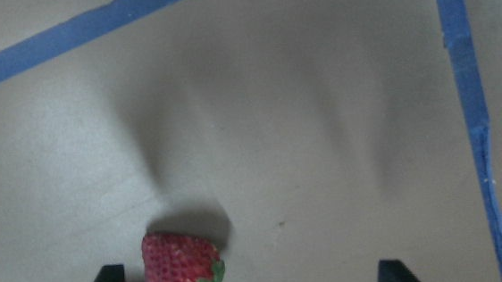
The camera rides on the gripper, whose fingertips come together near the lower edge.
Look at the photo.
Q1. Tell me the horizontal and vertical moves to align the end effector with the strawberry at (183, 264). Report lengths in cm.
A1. left 2.5 centimetres / up 0.3 centimetres

